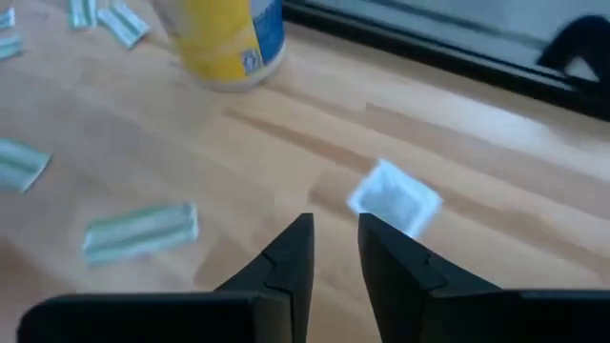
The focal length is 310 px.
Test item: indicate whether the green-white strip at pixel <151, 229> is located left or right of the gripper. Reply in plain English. Looks like left.
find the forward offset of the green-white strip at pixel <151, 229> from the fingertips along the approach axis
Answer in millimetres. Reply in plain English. 112 mm.
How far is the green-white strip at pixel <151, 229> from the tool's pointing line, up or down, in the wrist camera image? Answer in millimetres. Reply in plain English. Around 70 mm down, I think.
